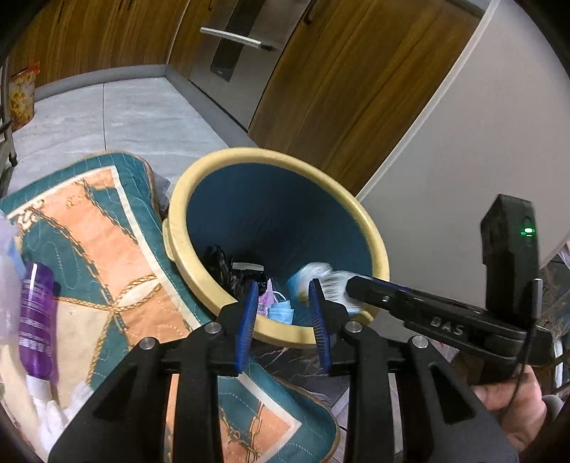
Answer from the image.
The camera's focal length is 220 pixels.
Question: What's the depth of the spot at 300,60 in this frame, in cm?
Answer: 43.2 cm from the camera.

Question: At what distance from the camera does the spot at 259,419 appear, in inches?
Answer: Approximately 4.6 in.

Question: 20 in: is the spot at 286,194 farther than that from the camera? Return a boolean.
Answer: False

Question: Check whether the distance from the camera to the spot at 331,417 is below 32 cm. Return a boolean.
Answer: True

